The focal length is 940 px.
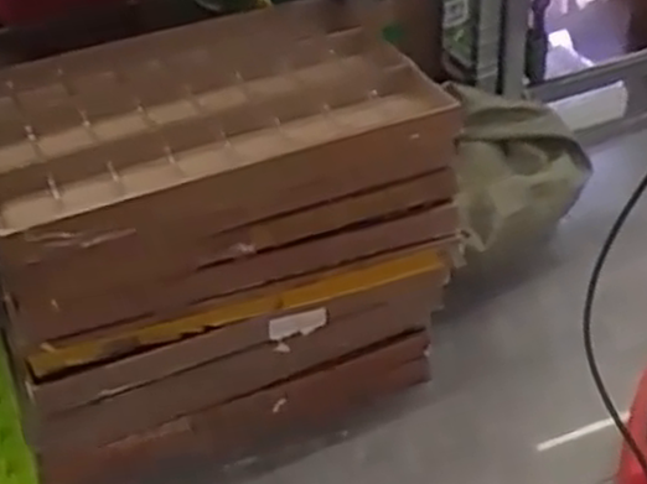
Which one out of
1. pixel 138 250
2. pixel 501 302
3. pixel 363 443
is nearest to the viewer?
pixel 138 250

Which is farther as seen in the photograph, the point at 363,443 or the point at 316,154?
the point at 363,443

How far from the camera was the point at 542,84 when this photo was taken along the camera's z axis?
1.897 m

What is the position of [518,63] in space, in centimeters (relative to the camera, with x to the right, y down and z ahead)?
(38.2, -34.9, 182.7)

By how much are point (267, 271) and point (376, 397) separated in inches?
14.16

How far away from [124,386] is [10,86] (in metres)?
0.519

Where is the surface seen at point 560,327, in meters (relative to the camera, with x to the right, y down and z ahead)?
(0.416, 0.150, 1.630)

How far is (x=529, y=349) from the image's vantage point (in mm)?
1615

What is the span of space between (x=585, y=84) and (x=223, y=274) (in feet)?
3.240

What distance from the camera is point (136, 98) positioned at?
1.546 meters

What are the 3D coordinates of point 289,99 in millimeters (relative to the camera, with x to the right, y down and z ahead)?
(-50, -211, 1396)

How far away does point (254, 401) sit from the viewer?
1501 mm

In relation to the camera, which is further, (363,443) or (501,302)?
(501,302)

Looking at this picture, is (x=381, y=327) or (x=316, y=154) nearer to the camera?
(x=316, y=154)

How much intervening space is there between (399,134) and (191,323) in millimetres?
399

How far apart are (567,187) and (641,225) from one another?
0.259 m

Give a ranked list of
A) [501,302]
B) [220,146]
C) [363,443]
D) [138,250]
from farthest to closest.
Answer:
1. [501,302]
2. [363,443]
3. [220,146]
4. [138,250]

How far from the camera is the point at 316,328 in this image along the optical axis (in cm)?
142.4

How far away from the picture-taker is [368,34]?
5.087 feet

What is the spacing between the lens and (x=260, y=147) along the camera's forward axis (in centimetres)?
135.4

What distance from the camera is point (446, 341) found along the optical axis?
1.660 m

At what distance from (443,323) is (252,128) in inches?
22.34

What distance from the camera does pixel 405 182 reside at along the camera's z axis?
1.359 metres
